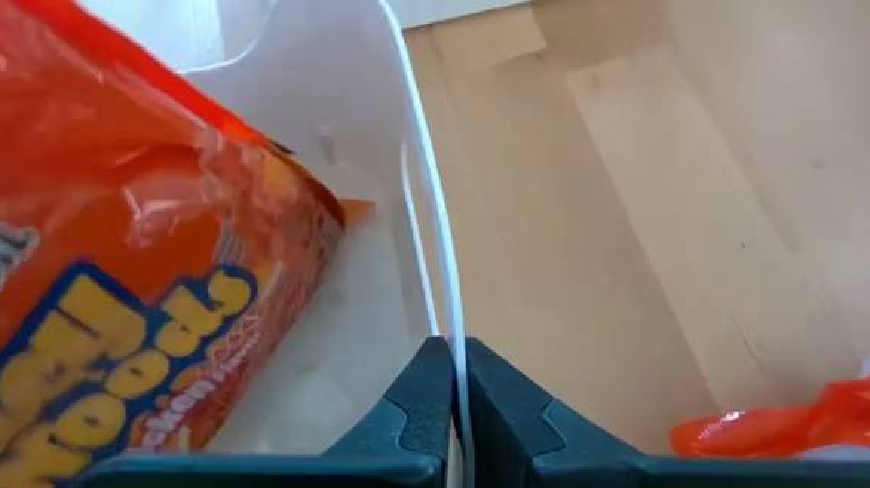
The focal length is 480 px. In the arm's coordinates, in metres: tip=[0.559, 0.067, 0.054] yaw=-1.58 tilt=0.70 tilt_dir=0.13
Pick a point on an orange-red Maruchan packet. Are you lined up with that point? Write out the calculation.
Orange-red Maruchan packet: pixel (135, 232)
Spot straight below the gripper: (455, 381)
Error right in the picture ≈ -0.059 m
Error up in the picture ≈ 0.020 m
Picture right, in the arm's axes = (cos(yaw), sin(yaw)) = (cos(-1.58), sin(-1.58)) = (-0.009, -1.000)
Picture up, in the arm's axes = (-sin(yaw), cos(yaw)) = (1.000, -0.009)
Move = error right · picture right + error up · picture up = -0.059 · (-0.009, -1.000) + 0.020 · (1.000, -0.009) = (0.021, 0.059) m
Target = tip + move = (0.559, 0.067) + (0.021, 0.059) = (0.580, 0.126) m
Distance to move = √(0.021² + 0.059²) = 0.063 m
Lined up (within 0.02 m)? 0.063 ≥ 0.02, so no
